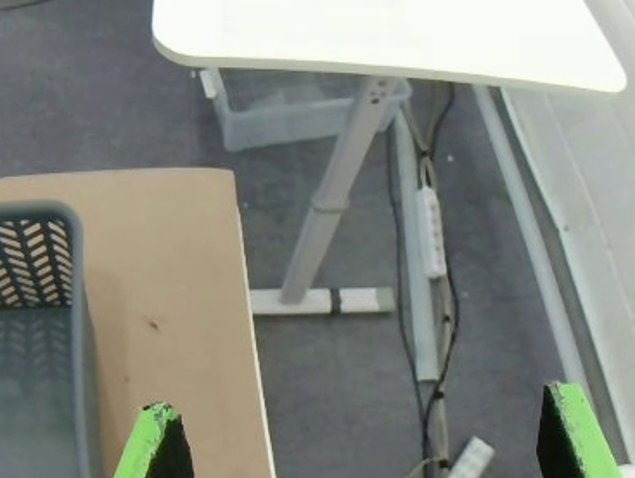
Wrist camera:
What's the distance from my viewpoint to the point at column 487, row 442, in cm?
138.8 centimetres.
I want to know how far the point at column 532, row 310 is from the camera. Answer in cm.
159.2 centimetres.
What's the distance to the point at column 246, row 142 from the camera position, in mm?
1653 millimetres.
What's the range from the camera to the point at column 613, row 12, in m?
1.399 metres.
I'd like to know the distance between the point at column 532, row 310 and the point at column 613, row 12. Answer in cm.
80.9 centimetres.
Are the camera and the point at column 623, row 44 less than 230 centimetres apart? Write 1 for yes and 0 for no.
1
